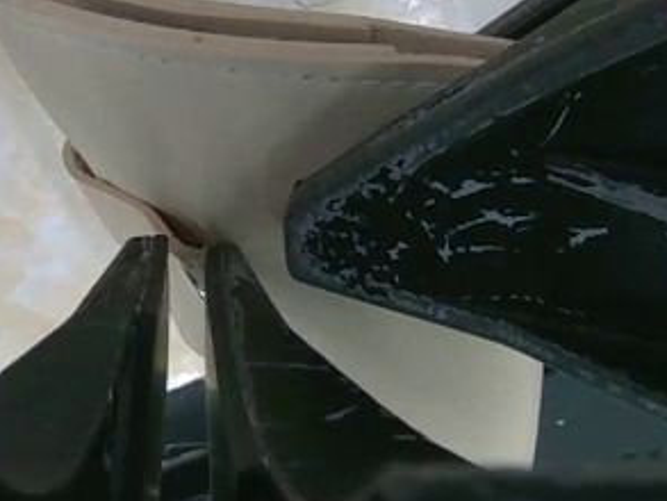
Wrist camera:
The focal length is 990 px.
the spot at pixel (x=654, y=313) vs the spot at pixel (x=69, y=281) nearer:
spot at pixel (x=654, y=313)
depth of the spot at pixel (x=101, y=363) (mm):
94
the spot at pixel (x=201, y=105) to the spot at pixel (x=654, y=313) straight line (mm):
55
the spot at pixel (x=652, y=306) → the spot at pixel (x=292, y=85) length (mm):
45
